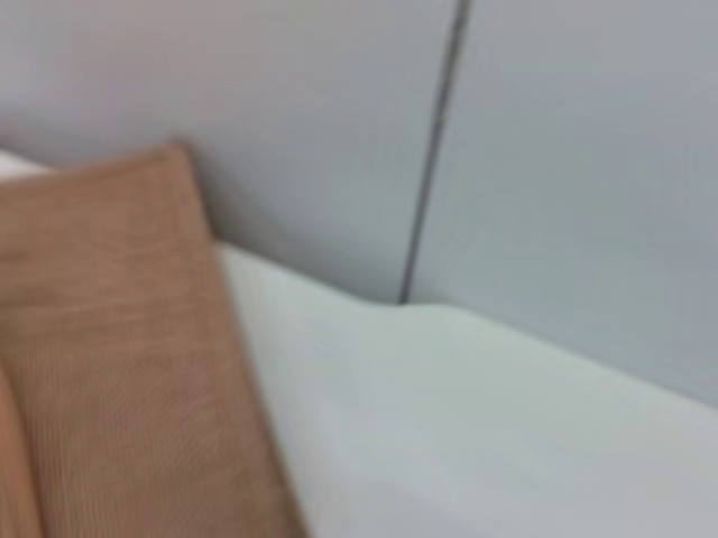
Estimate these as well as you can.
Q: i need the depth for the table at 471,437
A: 39.2 cm
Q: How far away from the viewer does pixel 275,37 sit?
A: 36.1 cm
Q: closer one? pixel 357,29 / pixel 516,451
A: pixel 357,29
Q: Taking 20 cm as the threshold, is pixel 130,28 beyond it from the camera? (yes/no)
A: yes
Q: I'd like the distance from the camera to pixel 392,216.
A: 41.2 cm
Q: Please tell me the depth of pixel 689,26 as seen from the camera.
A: 26.5 cm
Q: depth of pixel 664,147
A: 30.5 cm
